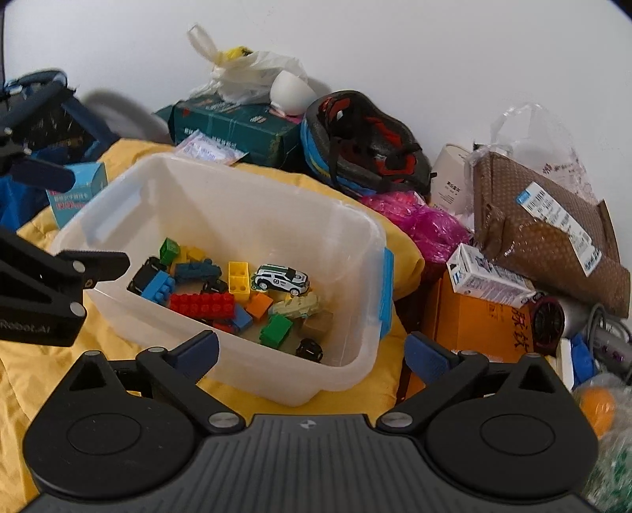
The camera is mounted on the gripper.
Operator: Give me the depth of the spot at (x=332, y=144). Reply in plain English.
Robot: 42.7 centimetres.
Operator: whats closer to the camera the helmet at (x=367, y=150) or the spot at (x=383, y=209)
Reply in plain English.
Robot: The closer one is the spot at (x=383, y=209).
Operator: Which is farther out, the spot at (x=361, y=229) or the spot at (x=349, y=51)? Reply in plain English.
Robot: That's the spot at (x=349, y=51).
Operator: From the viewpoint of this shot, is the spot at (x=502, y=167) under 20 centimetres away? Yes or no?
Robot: no
